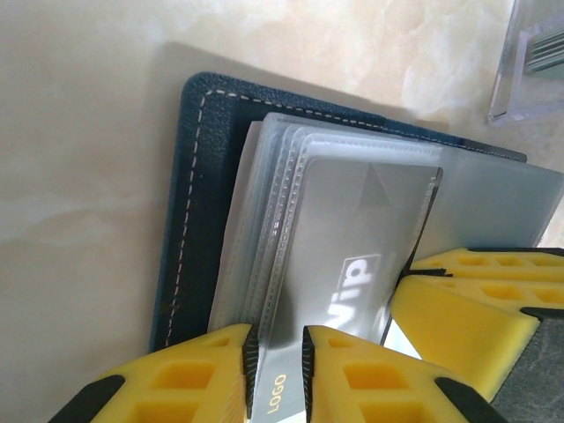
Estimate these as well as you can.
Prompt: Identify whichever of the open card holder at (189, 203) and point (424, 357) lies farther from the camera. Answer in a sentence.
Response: Given the open card holder at (189, 203) and point (424, 357), the farther one from the lens is point (424, 357).

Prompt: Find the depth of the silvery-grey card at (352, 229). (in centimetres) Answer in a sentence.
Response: The range from the camera to the silvery-grey card at (352, 229) is 9.8 centimetres.

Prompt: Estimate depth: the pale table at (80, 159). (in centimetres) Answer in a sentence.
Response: Measured from the camera, the pale table at (80, 159) is 6.5 centimetres away.

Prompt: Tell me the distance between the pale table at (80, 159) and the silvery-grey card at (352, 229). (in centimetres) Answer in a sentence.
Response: As the crow flies, the pale table at (80, 159) to the silvery-grey card at (352, 229) is 6.9 centimetres.

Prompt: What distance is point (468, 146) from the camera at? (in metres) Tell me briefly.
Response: Point (468, 146) sits 0.134 metres from the camera.

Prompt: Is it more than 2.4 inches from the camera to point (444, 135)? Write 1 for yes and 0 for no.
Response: 1

